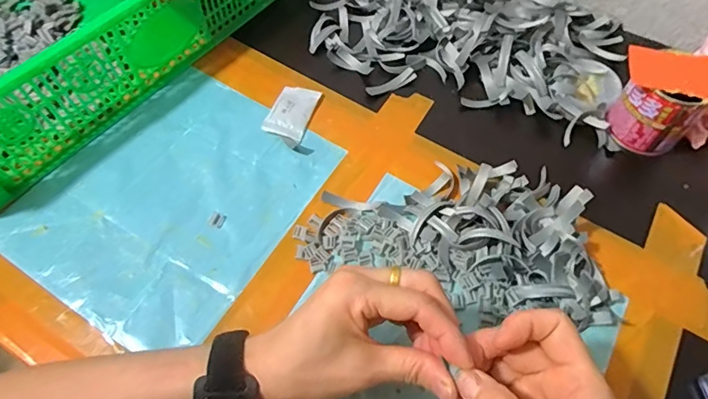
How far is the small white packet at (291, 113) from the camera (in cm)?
46.4
